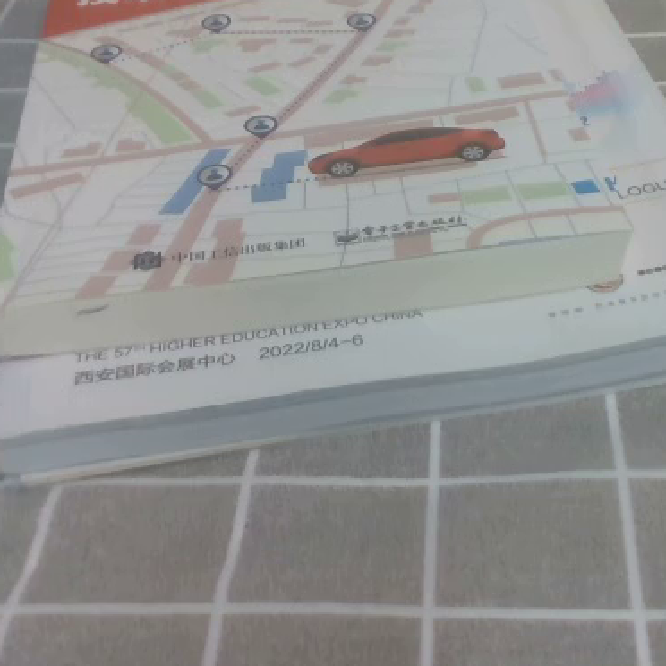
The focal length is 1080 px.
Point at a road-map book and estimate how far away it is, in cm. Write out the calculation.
Pixel: (321, 145)
Opposite edges: (15, 147), (607, 77)
Size in the image = √((607 − 15)² + (147 − 77)²) = 596 px
Physical size ≈ 19.8 cm
Distance from the camera = focal length × physical size / size in the image = 1080 × 19.8 / 596 = 35.9 cm
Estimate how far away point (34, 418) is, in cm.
27.4
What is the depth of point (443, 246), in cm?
29.3
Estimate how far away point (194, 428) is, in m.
0.279
